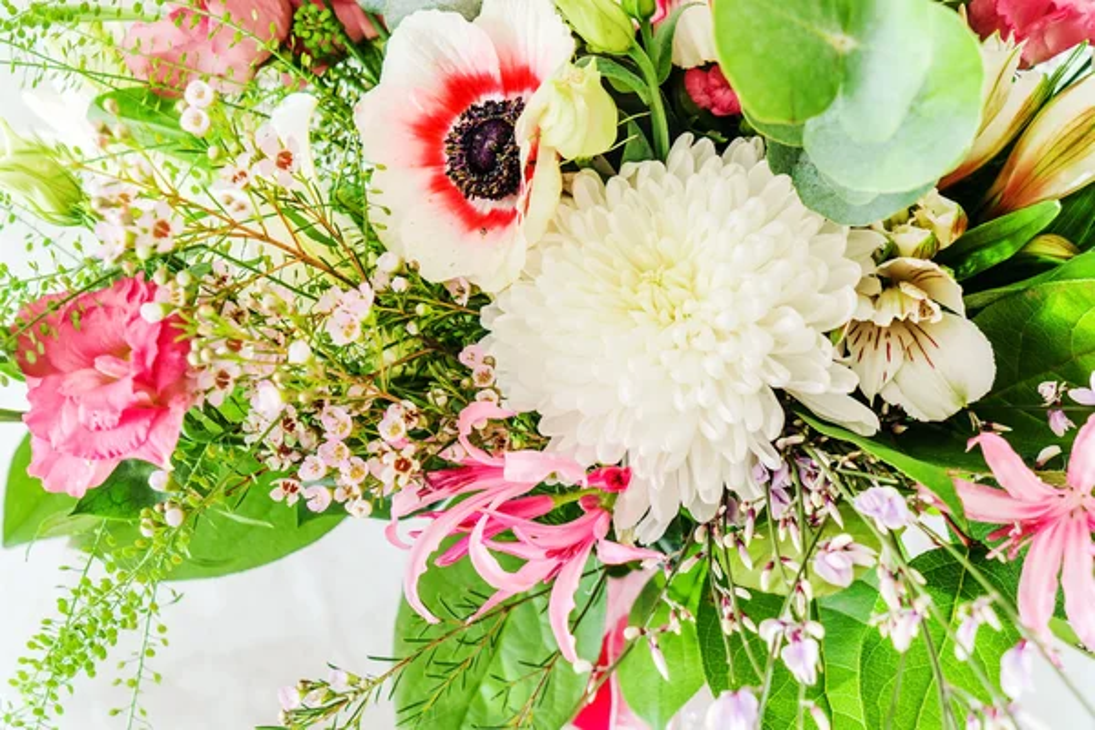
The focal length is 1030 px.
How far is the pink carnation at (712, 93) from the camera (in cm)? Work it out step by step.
Endpoints: (696, 67), (726, 116)
Real span ≈ 2.2 cm
Span in the image = sqrt((726 - 696)^2 + (116 - 67)^2) = 57 px
Depth = focal length * real span / span in the image = 1030 * 2.2 / 57 = 39.8 cm
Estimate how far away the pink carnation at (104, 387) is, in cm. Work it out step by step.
Endpoints: (84, 293), (84, 496)
Real span ≈ 7.5 cm
Span in the image = 496 - 293 = 203 px
Depth = focal length * real span / span in the image = 1030 * 7.5 / 203 = 38.1 cm
